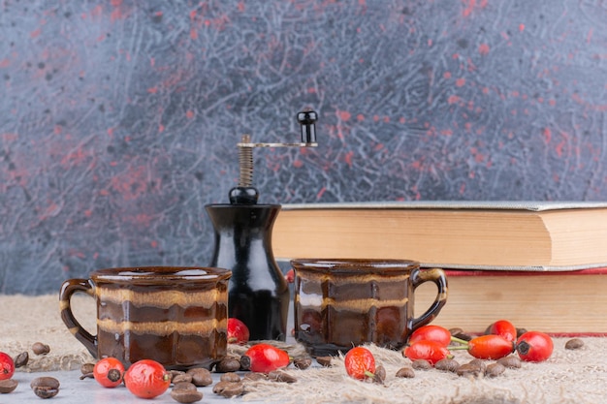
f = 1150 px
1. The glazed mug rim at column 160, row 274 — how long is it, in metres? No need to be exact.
0.07 m
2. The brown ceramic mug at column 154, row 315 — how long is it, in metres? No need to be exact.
0.08 m
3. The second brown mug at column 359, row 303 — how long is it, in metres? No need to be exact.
0.08 m
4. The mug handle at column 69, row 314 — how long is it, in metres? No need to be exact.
0.04 m
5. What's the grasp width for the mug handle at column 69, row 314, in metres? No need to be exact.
0.02 m
